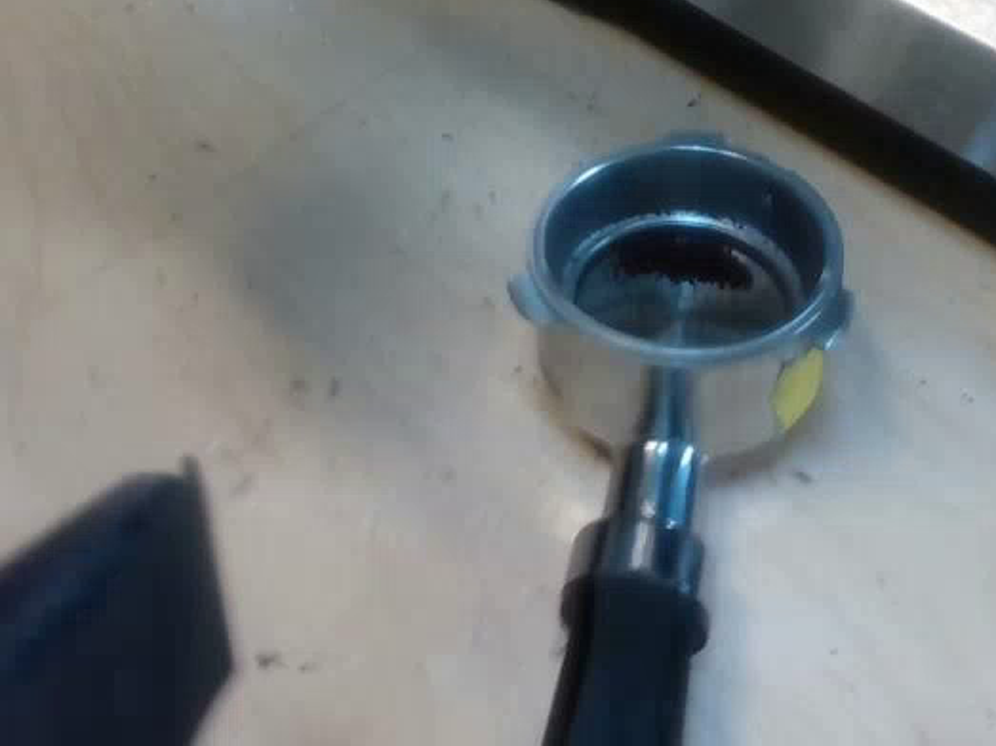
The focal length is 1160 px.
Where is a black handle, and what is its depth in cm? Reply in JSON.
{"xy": [637, 630], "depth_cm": 18.7}
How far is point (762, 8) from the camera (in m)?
0.270
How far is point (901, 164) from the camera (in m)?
0.290
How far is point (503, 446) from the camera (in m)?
0.235
